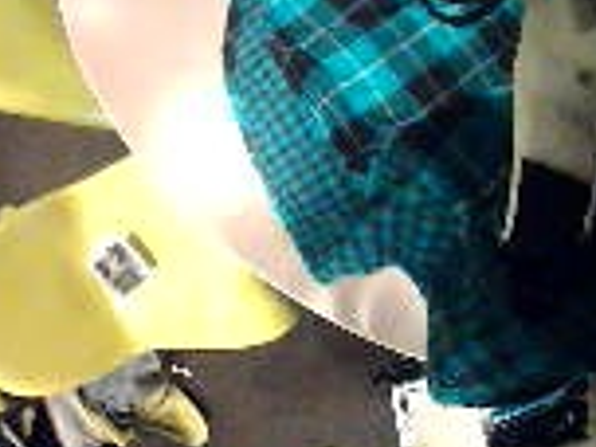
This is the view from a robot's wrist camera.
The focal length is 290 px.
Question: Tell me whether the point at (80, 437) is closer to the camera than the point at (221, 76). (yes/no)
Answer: No.

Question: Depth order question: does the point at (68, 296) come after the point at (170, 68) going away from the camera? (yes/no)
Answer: Yes.

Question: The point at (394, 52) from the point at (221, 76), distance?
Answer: Approx. 13.0 cm.

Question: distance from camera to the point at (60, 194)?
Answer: Approx. 53.6 cm.

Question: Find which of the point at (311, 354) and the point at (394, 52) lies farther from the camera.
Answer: The point at (311, 354).

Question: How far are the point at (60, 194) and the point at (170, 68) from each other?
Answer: Approx. 54.0 cm.

